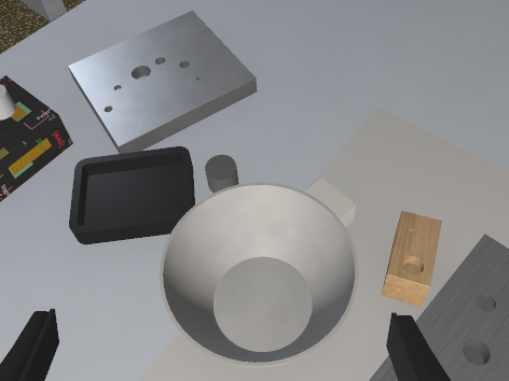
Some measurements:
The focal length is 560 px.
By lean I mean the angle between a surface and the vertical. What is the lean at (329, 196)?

90°

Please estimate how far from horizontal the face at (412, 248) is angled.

0°

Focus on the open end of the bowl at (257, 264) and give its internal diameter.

0.145 meters

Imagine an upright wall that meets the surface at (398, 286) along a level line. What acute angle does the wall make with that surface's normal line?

90°

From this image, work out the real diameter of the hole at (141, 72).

0.023 meters

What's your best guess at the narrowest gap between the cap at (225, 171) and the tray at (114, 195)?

0.015 meters

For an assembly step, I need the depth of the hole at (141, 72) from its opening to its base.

0.017 meters

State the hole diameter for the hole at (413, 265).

0.017 meters

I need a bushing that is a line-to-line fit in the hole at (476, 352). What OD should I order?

0.018 meters

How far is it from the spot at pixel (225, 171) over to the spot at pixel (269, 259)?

0.096 meters

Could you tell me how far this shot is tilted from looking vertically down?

34°

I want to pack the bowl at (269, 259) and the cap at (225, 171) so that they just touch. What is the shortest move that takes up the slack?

0.059 meters

